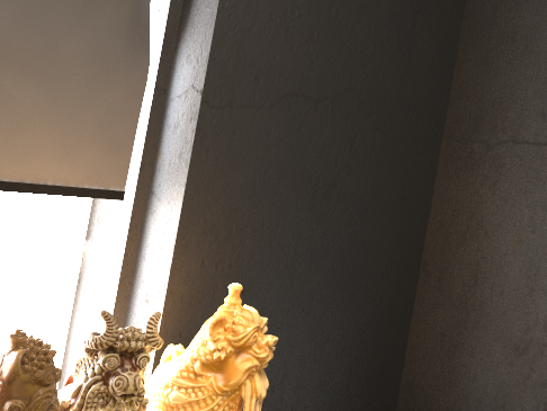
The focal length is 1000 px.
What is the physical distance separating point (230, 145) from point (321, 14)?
0.56 meters

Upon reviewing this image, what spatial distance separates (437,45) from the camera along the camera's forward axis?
3712 mm

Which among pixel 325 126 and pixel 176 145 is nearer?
pixel 176 145

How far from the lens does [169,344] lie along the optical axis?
327 centimetres

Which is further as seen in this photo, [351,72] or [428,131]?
[428,131]

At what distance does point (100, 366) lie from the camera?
2667 millimetres

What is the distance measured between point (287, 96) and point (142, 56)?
1.63 ft

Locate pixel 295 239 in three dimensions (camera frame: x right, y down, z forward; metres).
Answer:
(0.08, 0.11, 3.48)

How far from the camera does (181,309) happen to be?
3267mm

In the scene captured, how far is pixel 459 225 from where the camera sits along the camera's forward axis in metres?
3.72

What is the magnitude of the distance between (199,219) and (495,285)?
111cm

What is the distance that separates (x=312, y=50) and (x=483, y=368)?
4.22 feet

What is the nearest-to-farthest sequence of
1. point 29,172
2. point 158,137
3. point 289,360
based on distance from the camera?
point 29,172, point 158,137, point 289,360

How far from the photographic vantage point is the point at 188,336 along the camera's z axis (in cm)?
330

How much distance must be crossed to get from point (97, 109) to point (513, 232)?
1498mm

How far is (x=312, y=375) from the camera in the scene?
365cm

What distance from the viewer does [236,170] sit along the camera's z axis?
3.28 m

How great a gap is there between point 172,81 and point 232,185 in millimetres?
394

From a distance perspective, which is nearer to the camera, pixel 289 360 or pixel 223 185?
pixel 223 185

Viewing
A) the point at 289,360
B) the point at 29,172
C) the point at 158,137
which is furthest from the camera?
the point at 289,360

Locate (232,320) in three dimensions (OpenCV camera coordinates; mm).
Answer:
(-110, 311, 2836)

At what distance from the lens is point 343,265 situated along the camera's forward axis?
143 inches

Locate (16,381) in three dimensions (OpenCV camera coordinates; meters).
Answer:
(-0.60, 0.41, 2.49)
